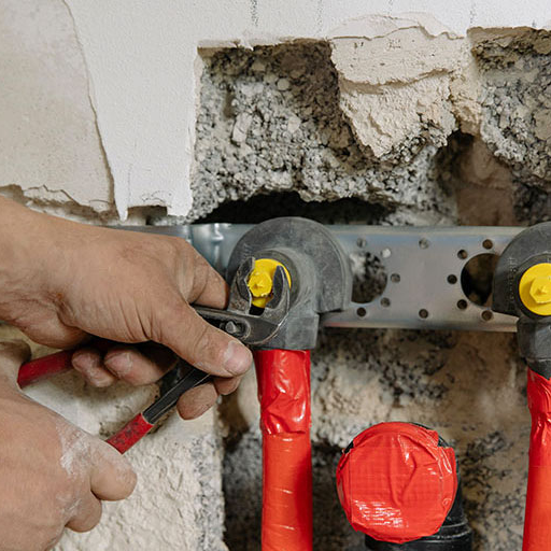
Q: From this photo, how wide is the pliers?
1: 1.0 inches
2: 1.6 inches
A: 2
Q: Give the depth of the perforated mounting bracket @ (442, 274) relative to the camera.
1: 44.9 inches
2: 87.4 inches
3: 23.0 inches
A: 3
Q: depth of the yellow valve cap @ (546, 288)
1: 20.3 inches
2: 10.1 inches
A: 1
